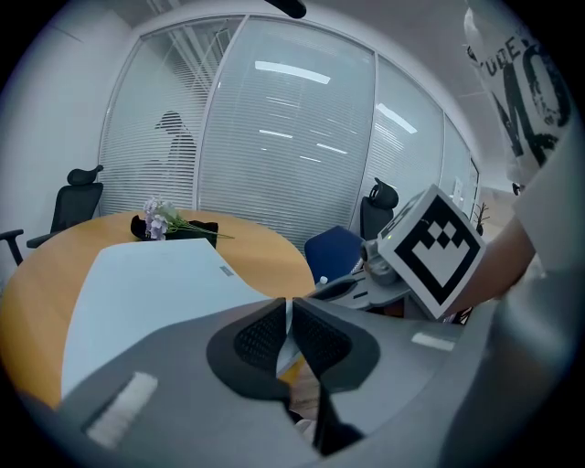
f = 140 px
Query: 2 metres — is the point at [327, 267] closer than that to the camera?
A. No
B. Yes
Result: B.
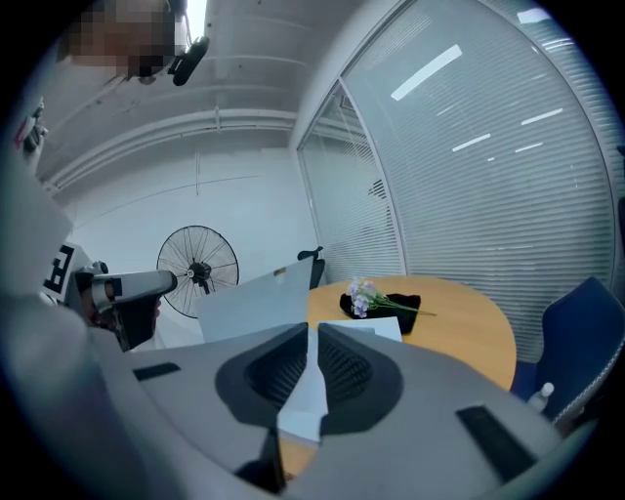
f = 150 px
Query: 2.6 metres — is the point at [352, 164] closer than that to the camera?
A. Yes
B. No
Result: A.
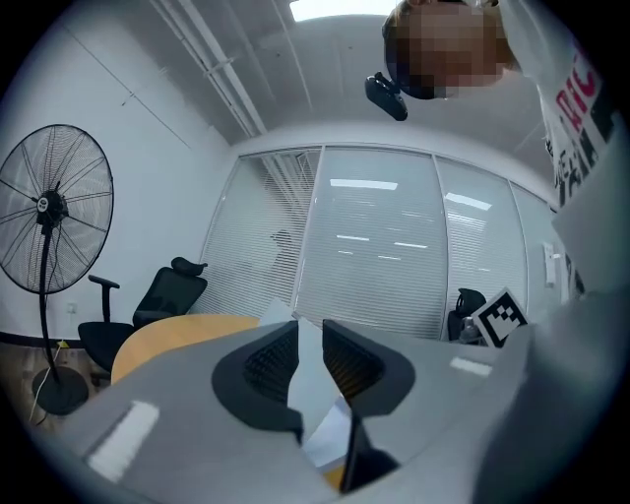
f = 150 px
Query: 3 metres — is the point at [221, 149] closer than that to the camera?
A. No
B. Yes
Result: B.
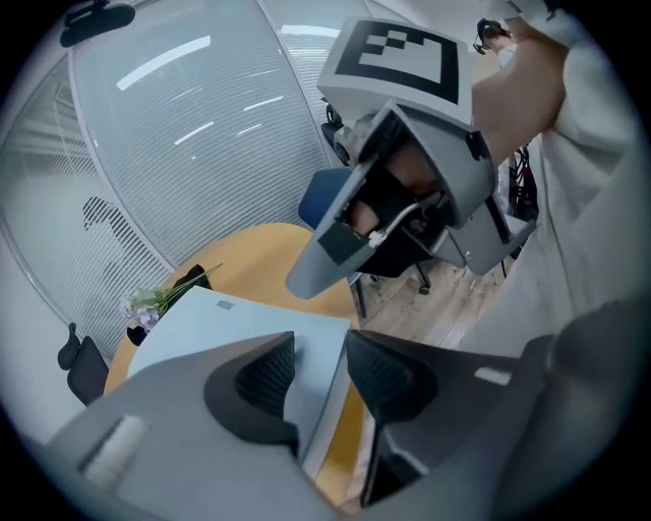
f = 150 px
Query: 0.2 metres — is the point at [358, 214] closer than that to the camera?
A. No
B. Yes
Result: B.
